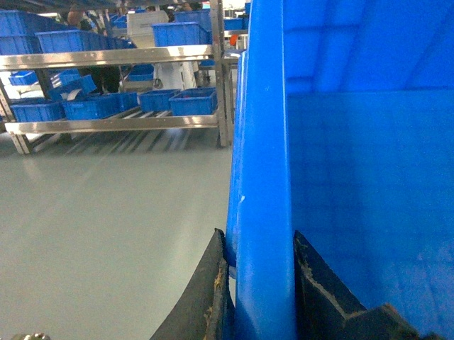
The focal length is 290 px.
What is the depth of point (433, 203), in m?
0.24
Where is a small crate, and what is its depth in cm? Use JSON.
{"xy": [175, 33], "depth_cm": 203.7}
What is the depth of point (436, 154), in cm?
25.6
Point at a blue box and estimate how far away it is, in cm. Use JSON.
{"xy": [74, 40], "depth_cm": 208.3}
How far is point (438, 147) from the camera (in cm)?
25.8
